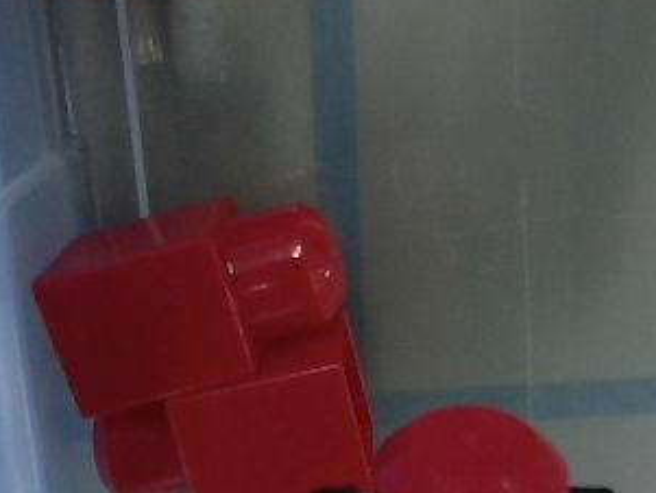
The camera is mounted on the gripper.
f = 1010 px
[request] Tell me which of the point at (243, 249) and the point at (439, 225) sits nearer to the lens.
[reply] the point at (243, 249)
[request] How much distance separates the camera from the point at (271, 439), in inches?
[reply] 8 in
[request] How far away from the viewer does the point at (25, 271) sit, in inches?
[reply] 8 in
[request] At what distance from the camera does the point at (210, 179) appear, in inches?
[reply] 9 in
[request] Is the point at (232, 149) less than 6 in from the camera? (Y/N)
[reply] N
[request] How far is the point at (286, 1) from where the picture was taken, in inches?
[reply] 9 in
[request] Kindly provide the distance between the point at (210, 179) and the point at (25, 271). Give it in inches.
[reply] 2 in
